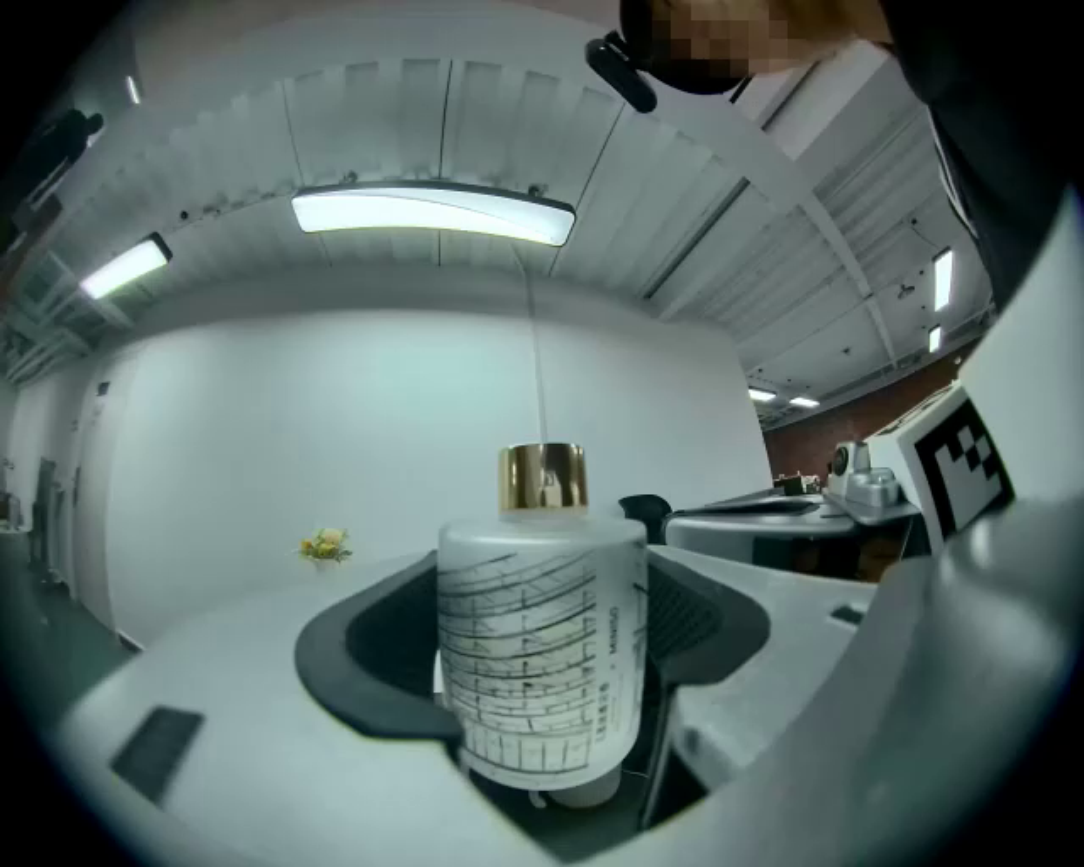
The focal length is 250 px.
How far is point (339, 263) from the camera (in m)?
1.183
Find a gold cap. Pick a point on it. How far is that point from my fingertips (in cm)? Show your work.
Where the fingertips would meet: pixel (560, 549), depth: about 11.0 cm
Gold cap: pixel (544, 474), depth: about 7.9 cm
Forward = object depth - fingertip depth = 7.9 - 11.0 = -3.1 cm
Right of the fingertips: about -0.7 cm
Down from the fingertips: about -4.0 cm
Straight-line distance = sqrt(forward^2 + right^2 + down^2) = sqrt((-3.1)^2 + (-0.7)^2 + (-4.0)^2) = 5.1 cm
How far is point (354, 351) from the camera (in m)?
1.068
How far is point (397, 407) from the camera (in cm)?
105.2
